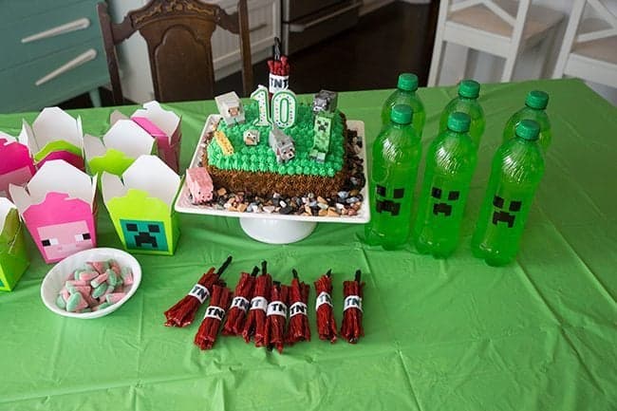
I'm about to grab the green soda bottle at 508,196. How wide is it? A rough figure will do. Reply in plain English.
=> I'd estimate 6 cm.
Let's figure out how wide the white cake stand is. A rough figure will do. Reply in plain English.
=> Somewhere near 26 cm.
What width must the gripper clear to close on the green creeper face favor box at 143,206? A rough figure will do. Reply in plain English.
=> It's about 9 cm across.
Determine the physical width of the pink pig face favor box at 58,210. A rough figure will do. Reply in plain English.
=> Roughly 9 cm.
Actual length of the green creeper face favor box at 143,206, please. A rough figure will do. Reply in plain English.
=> It's about 13 cm long.
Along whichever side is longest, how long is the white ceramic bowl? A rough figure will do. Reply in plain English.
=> My estimate is 13 cm.
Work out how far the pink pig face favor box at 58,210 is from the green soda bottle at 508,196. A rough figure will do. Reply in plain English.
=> It's about 56 cm.
